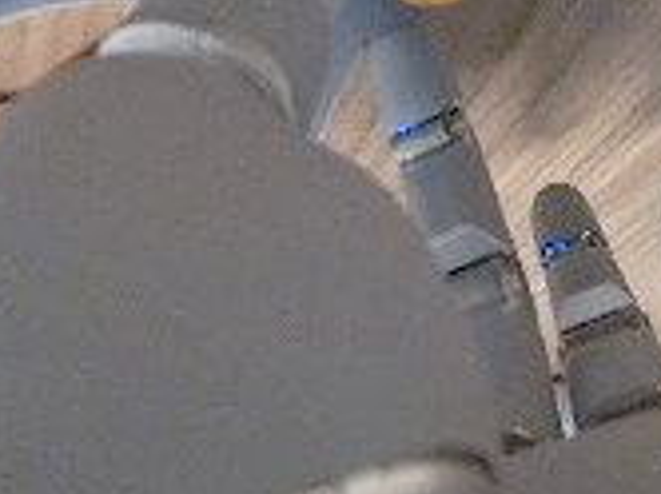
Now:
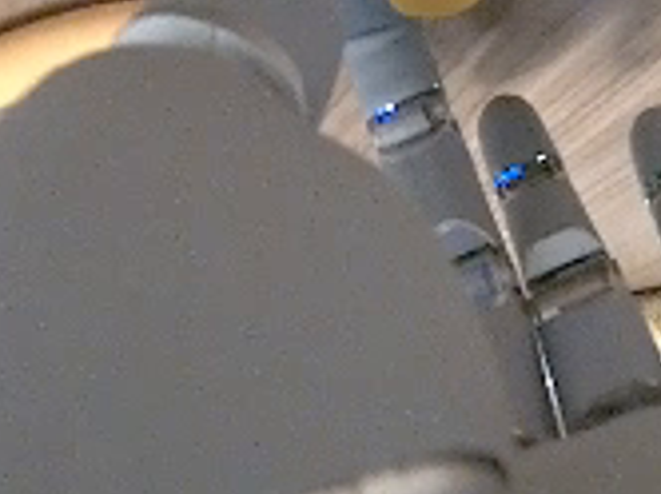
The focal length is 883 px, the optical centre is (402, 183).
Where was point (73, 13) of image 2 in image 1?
hidden
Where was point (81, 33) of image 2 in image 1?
hidden
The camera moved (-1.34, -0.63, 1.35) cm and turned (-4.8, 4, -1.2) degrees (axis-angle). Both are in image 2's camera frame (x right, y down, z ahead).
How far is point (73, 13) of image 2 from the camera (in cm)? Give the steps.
Same point in image 1: hidden, so can't triangulate
Depth ≈ 15.9 cm
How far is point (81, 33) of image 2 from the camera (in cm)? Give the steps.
Same point in image 1: hidden, so can't triangulate
Depth ≈ 16.0 cm
